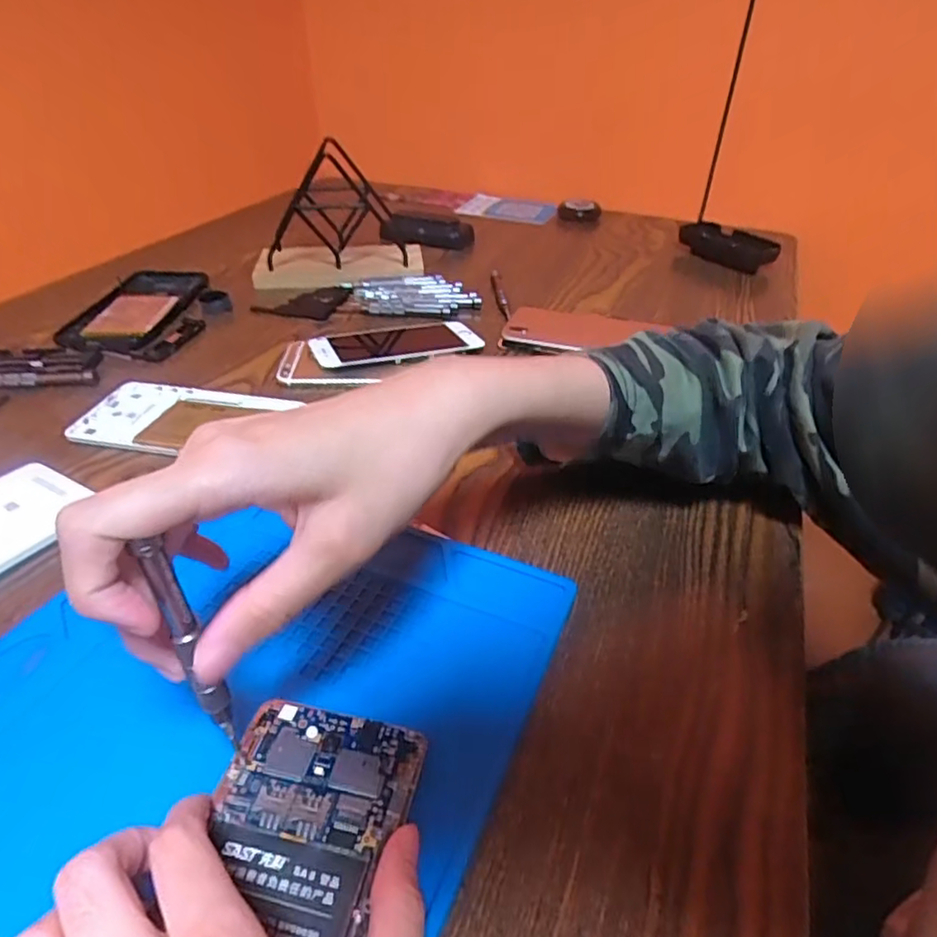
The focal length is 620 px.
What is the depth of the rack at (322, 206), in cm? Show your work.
Endpoints: (268, 270), (365, 176)
Real size ≈ 13.7 cm
Size in the image = √((365 − 268)² + (270 − 176)²) = 135 px
Depth = focal length × real size ÷ size in the image = 620 × 13.7 ÷ 135 = 62.9 cm
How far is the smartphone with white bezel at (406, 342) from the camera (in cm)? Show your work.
Endpoints: (313, 355), (478, 335)
Real size ≈ 13.7 cm
Size in the image = √((478 − 313)² + (355 − 335)²) = 166 px
Depth = focal length × real size ÷ size in the image = 620 × 13.7 ÷ 166 = 51.2 cm
